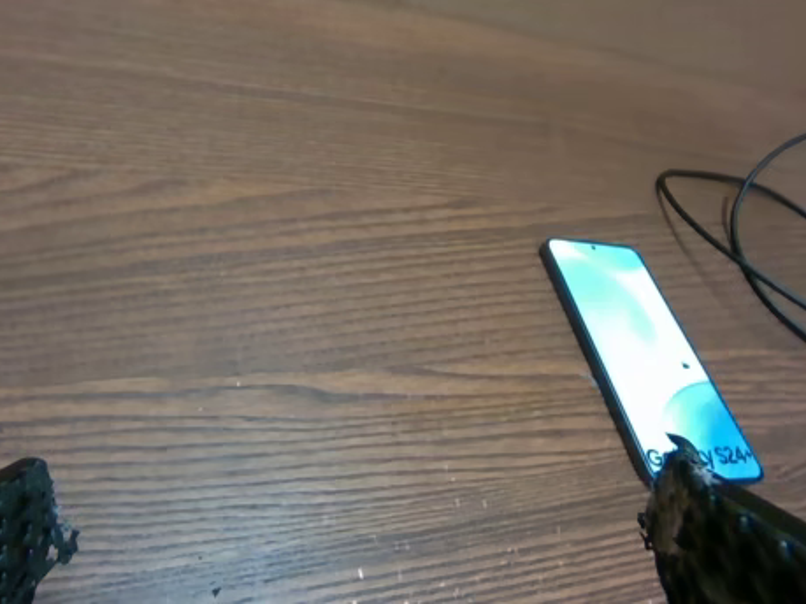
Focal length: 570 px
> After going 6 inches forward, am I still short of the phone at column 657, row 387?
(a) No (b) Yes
b
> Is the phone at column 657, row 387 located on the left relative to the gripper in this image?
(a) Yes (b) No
b
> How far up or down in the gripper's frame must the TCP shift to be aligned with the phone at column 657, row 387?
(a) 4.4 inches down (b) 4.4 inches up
a
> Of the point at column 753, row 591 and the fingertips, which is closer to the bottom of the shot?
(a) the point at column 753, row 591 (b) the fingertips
a
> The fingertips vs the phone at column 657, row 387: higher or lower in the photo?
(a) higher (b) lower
b
